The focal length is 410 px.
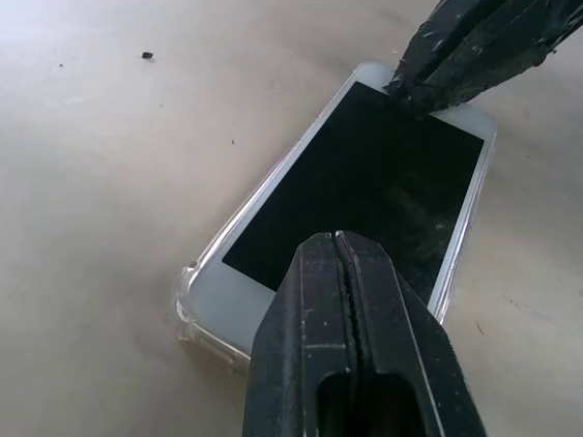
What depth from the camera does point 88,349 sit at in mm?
83

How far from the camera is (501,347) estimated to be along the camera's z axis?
0.332ft

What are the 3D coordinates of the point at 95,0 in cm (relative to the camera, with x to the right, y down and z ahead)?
(-7.5, -8.3, 15.8)

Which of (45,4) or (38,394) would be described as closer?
(38,394)

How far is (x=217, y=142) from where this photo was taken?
0.124 metres

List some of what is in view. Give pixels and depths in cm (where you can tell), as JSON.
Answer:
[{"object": "white smartphone", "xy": [365, 193], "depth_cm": 12.5}, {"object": "clear plastic phone case", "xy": [183, 303]}]

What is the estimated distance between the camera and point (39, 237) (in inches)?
3.76

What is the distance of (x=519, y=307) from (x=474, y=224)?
2.8 centimetres

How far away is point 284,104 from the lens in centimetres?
14.1

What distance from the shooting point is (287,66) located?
155mm

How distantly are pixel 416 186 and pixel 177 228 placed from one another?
7.1 centimetres

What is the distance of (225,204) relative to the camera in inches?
4.36

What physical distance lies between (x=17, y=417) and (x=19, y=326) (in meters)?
0.018

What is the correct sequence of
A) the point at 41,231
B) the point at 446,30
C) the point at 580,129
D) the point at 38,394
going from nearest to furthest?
1. the point at 38,394
2. the point at 41,231
3. the point at 446,30
4. the point at 580,129

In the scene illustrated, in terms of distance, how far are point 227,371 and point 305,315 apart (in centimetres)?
3.2

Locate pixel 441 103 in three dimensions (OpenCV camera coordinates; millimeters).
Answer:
(50, -39, 137)

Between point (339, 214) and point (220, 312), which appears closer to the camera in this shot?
point (220, 312)

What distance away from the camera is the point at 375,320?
0.201 feet
